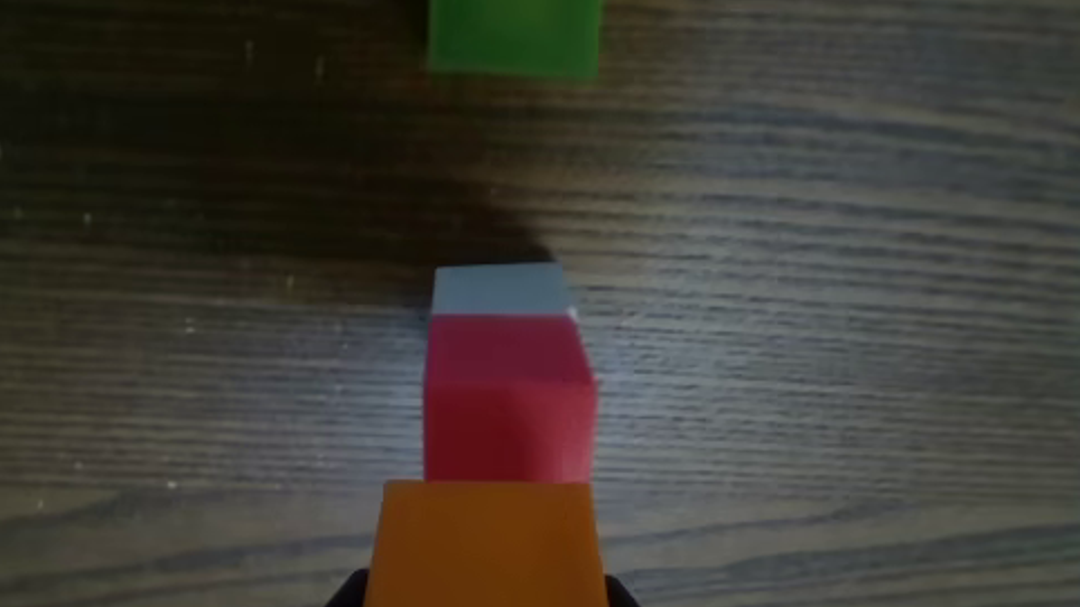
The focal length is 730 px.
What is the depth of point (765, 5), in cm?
13.3
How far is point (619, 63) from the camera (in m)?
0.136
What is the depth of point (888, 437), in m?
0.173
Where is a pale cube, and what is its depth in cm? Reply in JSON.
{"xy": [503, 290], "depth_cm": 14.1}
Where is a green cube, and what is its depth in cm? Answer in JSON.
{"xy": [518, 10], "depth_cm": 10.6}
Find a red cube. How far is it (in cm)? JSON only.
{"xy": [509, 402], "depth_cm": 10.9}
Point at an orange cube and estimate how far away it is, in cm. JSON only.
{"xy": [489, 603], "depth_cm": 7.7}
